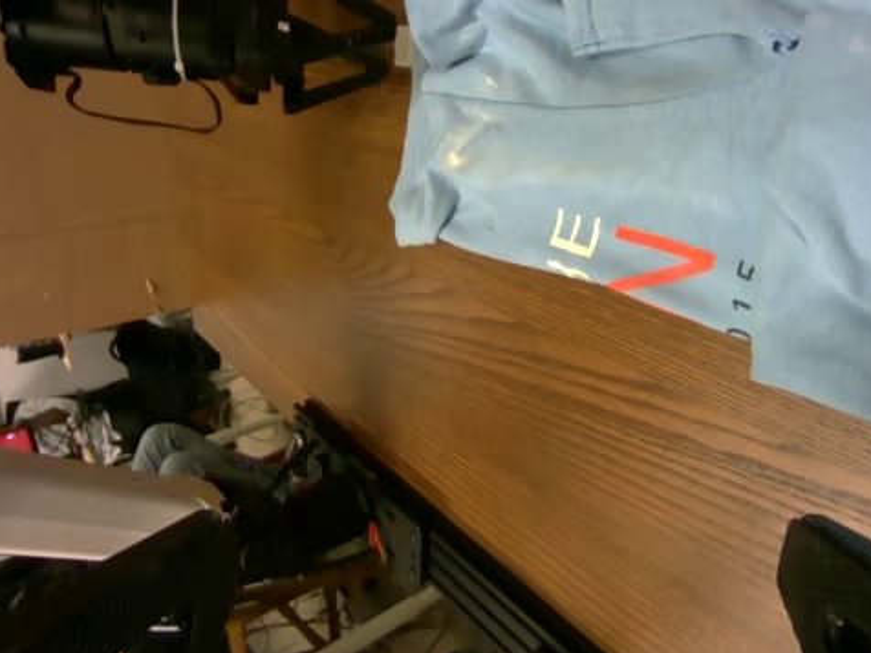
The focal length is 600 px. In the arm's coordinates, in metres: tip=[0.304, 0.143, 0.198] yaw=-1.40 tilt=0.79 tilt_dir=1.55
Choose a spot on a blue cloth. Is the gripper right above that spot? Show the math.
Blue cloth: pixel (827, 154)
Where the gripper would land: (865, 314)
Error right in the image ≈ -0.020 m
Error up in the image ≈ 0.059 m
Image right, in the arm's axes = (cos(yaw), sin(yaw)) = (cos(-1.40), sin(-1.40)) = (0.170, -0.985)
Image up, in the arm's axes = (-sin(yaw), cos(yaw)) = (0.985, 0.170)
Move = error right · image right + error up · image up = -0.020 · (0.170, -0.985) + 0.059 · (0.985, 0.170) = (0.055, 0.030) m
Goal = tip + move = (0.304, 0.143) + (0.055, 0.030) = (0.359, 0.173) m
Distance to move = √(0.055² + 0.030²) = 0.063 m
Lined up (within 0.02 m)? 0.063 ≥ 0.02, so no
